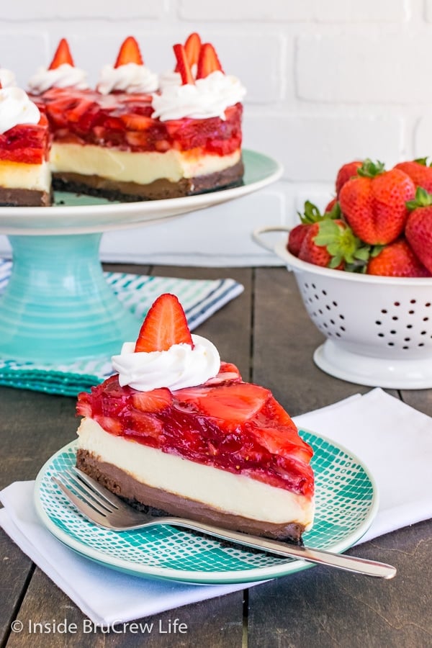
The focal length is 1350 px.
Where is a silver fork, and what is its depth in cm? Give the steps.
Position in the image: (135, 519)
Edge pixels: (52, 479), (394, 574)
Span in pixels = sqrt((394 - 52)^2 + (574 - 479)^2) = 355 px
Actual span ≈ 17.3 cm
Depth = focal length * actual span / span in pixels = 1350 * 17.3 / 355 = 65.8 cm
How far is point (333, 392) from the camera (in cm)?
86.2
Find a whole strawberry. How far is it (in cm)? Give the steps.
Position in the image: (376, 202)
Edge pixels: (372, 245), (381, 163)
Span in pixels = sqrt((381 - 372)^2 + (245 - 163)^2) = 82 px
Actual span ≈ 5.1 cm
Depth = focal length * actual span / span in pixels = 1350 * 5.1 / 82 = 84.0 cm
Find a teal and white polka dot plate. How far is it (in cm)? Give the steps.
Position in the image: (204, 551)
Edge pixels: (60, 539), (374, 513)
Span in pixels = sqrt((374 - 60)^2 + (539 - 513)^2) = 315 px
Actual span ≈ 14.9 cm
Depth = focal length * actual span / span in pixels = 1350 * 14.9 / 315 = 63.9 cm
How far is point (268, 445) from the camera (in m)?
0.635
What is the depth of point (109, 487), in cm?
69.4
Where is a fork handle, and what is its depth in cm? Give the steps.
Position in the image: (293, 549)
Edge pixels: (163, 519), (394, 573)
Span in pixels = sqrt((394 - 163)^2 + (573 - 519)^2) = 237 px
Actual span ≈ 10.6 cm
Depth = focal length * actual span / span in pixels = 1350 * 10.6 / 237 = 60.4 cm
